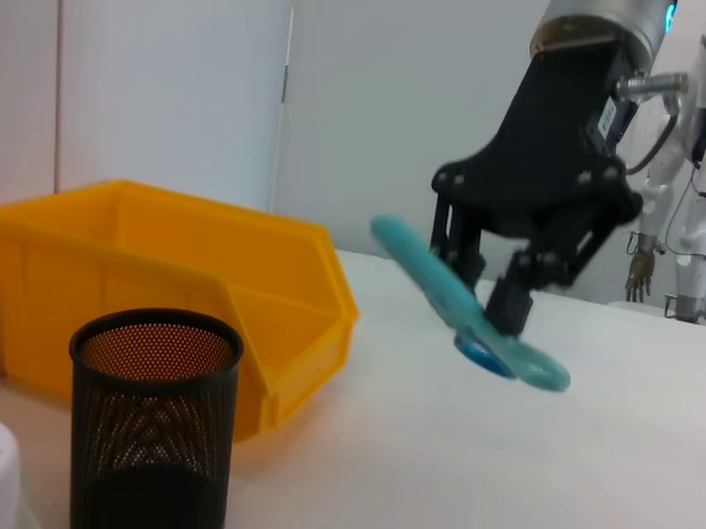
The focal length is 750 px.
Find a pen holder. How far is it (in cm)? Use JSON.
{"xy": [153, 430], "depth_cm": 34.1}
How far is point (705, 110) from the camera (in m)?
1.895
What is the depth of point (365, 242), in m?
0.921
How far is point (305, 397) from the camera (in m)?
0.477
